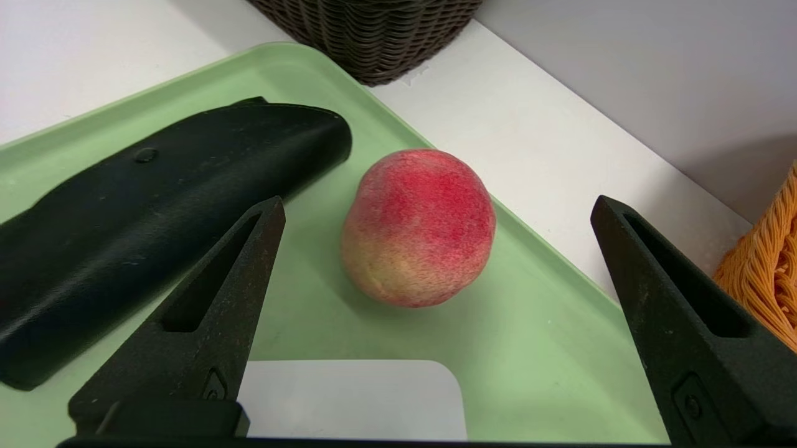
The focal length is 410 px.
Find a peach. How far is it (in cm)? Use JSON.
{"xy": [419, 226], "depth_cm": 16.1}
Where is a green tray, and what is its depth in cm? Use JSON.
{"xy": [530, 336], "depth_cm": 21.8}
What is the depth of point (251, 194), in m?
0.187
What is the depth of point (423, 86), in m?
0.310
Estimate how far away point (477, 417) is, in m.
0.191
